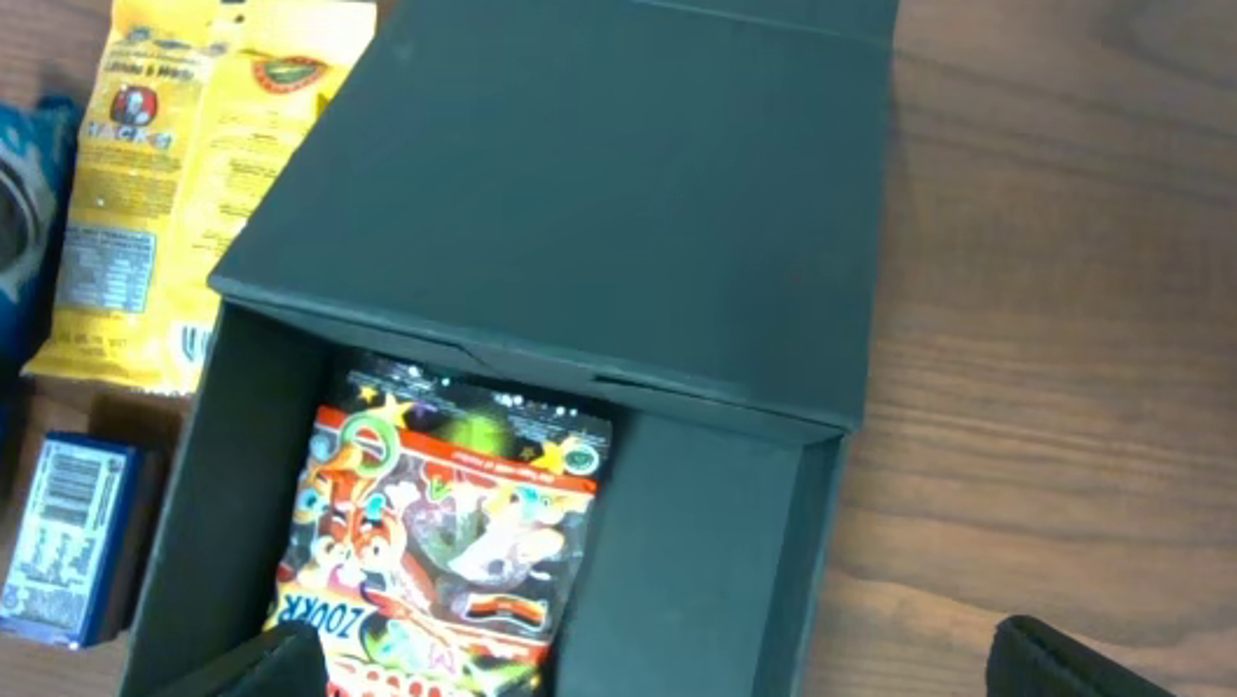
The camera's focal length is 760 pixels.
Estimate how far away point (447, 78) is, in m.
0.284
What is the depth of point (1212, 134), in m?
0.299
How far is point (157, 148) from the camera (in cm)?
28.9
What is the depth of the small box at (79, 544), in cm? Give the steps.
Physical size ~ 7.6 cm
Edges: (54, 644), (105, 442)
Size in the image = sqrt((105 - 54)**2 + (644 - 442)**2) = 208 px
Depth = focal length * physical size / size in the image = 760 * 7.6 / 208 = 27.8 cm
